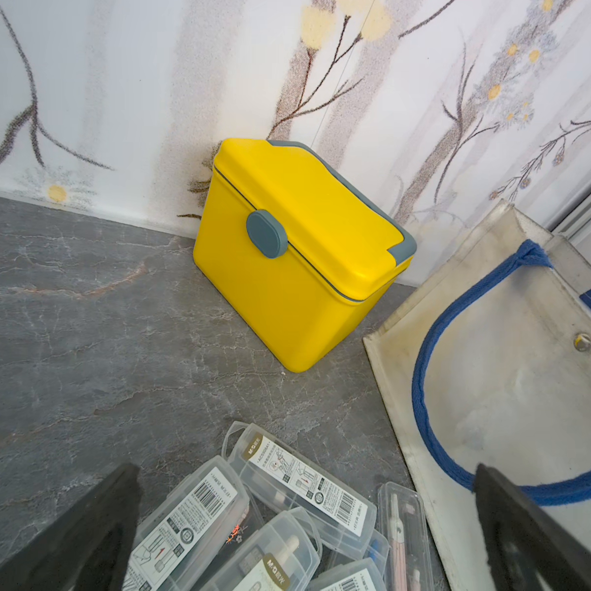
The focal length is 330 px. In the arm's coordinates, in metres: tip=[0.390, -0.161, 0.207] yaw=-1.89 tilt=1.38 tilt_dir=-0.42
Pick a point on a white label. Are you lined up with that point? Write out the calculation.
White label: pixel (172, 538)
Spot straight below the gripper: below the picture
Error right in the picture ~ -0.013 m
Error up in the picture ~ 0.023 m
Picture right, in the arm's axes = (cos(yaw), sin(yaw)) = (cos(-1.89), sin(-1.89)) = (-0.314, -0.949)
Picture up, in the arm's axes = (-sin(yaw), cos(yaw)) = (0.949, -0.314)
Move = error right * picture right + error up * picture up = -0.013 * (-0.314, -0.949) + 0.023 * (0.949, -0.314) = (0.026, 0.005) m
Target = tip + move = (0.390, -0.161) + (0.026, 0.005) = (0.416, -0.156) m
Length of the move = sqrt(0.026**2 + 0.005**2) = 0.026 m
Lined up (within 0.02 m)? 0.026 >= 0.02, so no
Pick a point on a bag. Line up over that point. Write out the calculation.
Bag: pixel (540, 401)
Spot straight below the gripper: below the picture
Error right in the picture ~ 0.206 m
Error up in the picture ~ 0.100 m
Picture right, in the arm's axes = (cos(yaw), sin(yaw)) = (cos(-1.89), sin(-1.89)) = (-0.314, -0.949)
Picture up, in the arm's axes = (-sin(yaw), cos(yaw)) = (0.949, -0.314)
Move = error right * picture right + error up * picture up = 0.206 * (-0.314, -0.949) + 0.100 * (0.949, -0.314) = (0.030, -0.227) m
Target = tip + move = (0.390, -0.161) + (0.030, -0.227) = (0.420, -0.388) m
Length of the move = sqrt(0.030**2 + (-0.227)**2) = 0.229 m
Lined up already (within 0.02 m)? 0.229 >= 0.02, so no
